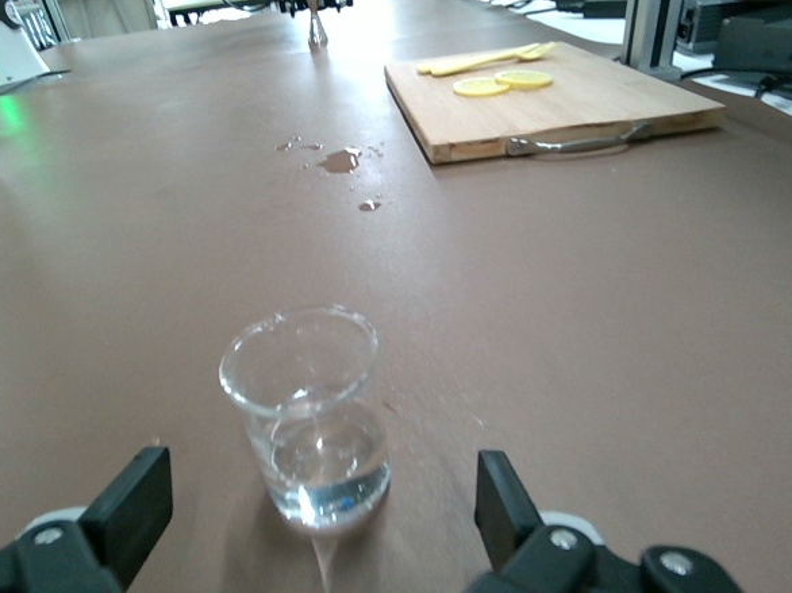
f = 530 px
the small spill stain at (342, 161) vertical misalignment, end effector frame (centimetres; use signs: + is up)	12
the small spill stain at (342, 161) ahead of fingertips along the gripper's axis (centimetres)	30
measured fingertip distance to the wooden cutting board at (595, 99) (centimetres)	43
